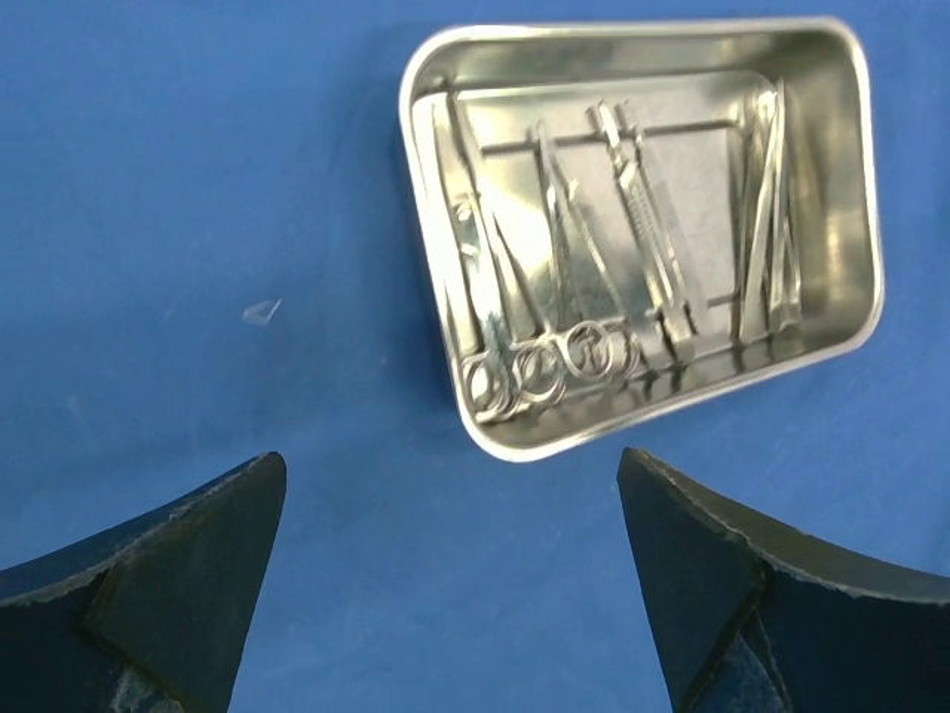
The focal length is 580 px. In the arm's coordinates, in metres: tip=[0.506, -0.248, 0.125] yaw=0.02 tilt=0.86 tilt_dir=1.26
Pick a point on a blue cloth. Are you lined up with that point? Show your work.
Blue cloth: at (199, 171)
Going straight down, the gripper lands at: (375, 408)
Error right in the image ≈ -0.065 m
Error up in the image ≈ 0.090 m
Image right, in the arm's axes = (cos(yaw), sin(yaw)) = (cos(0.02), sin(0.02)) = (1.000, 0.020)
Image up, in the arm's axes = (-sin(yaw), cos(yaw)) = (-0.020, 1.000)
Move = error right × image right + error up × image up = -0.065 × (1.000, 0.020) + 0.090 × (-0.020, 1.000) = (-0.067, 0.089) m
Goal = tip + move = (0.506, -0.248) + (-0.067, 0.089) = (0.439, -0.159) m
Length of the move = √((-0.067)² + 0.089²) = 0.111 m
Lined up (within 0.02 m)? 0.111 ≥ 0.02, so no
